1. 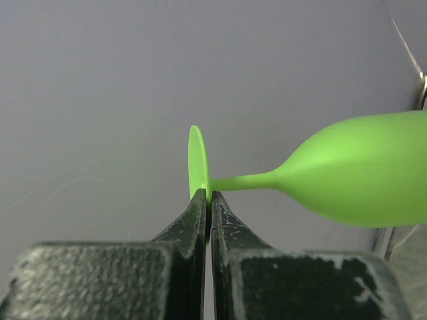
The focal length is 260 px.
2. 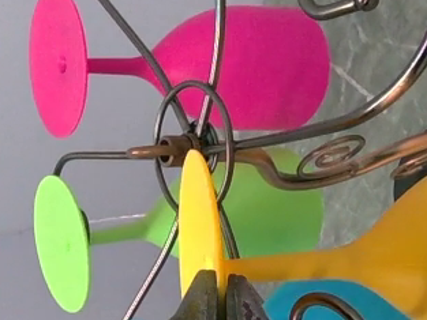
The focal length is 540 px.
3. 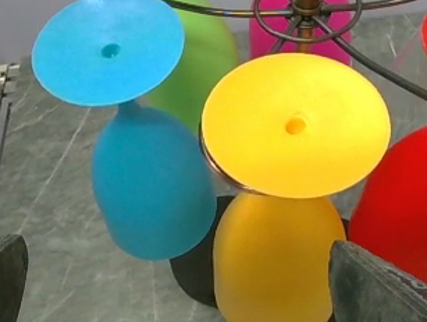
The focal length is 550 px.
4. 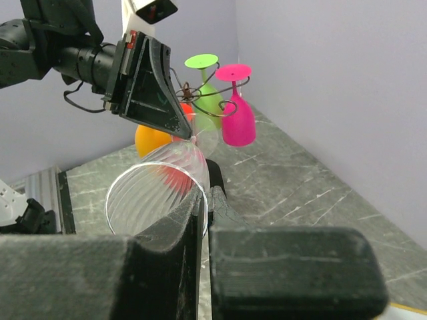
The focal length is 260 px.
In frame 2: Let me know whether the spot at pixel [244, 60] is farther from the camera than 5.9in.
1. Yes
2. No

1

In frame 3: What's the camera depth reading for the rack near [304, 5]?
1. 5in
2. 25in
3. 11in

3

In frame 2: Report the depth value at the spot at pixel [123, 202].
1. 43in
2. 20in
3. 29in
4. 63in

3

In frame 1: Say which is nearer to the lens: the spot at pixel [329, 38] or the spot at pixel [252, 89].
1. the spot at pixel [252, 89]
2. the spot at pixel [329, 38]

1

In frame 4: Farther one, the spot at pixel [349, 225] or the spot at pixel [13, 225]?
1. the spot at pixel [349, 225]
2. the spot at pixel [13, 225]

1

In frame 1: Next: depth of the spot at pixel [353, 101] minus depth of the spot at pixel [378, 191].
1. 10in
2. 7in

1

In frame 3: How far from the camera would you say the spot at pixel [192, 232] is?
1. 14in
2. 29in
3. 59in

1

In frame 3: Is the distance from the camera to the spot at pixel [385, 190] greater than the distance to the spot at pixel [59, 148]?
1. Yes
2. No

2

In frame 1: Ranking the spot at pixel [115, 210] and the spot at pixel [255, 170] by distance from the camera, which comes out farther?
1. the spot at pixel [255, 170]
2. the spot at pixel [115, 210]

1

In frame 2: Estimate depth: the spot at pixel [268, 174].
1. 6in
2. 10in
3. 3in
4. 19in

2

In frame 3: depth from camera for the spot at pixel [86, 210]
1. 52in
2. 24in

2

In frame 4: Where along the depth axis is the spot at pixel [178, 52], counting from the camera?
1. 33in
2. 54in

1

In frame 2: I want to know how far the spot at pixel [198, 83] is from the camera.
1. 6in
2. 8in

2

